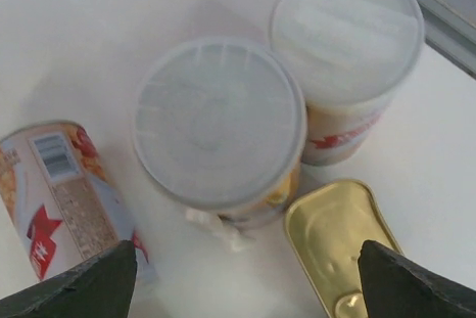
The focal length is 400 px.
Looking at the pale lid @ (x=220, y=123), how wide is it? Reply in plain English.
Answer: About 6.5cm, judging by the image.
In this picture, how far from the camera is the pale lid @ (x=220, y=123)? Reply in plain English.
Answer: Depth: 14.8cm.
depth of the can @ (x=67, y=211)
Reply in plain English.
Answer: 23.0cm or so.
